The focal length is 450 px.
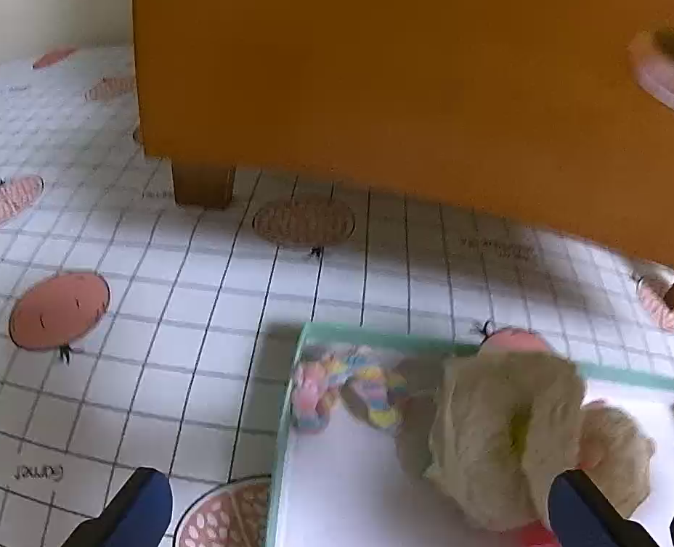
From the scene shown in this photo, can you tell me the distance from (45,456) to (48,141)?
0.31m

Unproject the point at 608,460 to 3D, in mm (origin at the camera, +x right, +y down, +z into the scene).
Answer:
(121, 79, 159)

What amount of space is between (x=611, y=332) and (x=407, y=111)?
26.1cm

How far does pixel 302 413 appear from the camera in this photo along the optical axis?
18.4cm

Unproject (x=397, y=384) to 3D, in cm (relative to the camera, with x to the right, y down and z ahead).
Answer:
(3.0, 5.5, 21.6)

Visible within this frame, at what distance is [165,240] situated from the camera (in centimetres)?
27.7

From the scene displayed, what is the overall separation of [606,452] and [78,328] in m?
0.28

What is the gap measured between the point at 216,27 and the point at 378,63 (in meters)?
0.04

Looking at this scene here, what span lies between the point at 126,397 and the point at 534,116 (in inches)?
8.35

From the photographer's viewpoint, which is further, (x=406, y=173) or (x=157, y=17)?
(x=406, y=173)

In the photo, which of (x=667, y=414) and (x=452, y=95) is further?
(x=667, y=414)

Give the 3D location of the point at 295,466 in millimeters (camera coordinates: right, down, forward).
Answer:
(-19, 87, 188)

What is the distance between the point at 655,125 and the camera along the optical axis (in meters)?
0.10

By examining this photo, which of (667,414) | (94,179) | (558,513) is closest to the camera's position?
(558,513)

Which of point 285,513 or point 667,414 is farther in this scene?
point 667,414

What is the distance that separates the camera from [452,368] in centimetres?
20.0

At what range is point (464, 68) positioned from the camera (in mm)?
107

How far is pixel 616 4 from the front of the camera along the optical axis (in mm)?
84

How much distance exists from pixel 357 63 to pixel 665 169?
0.333ft

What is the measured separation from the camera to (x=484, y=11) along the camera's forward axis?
0.312ft

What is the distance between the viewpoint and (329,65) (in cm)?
11.1

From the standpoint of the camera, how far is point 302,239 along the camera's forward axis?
0.963ft

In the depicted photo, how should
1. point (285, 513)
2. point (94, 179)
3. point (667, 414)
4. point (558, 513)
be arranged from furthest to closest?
point (94, 179)
point (667, 414)
point (285, 513)
point (558, 513)
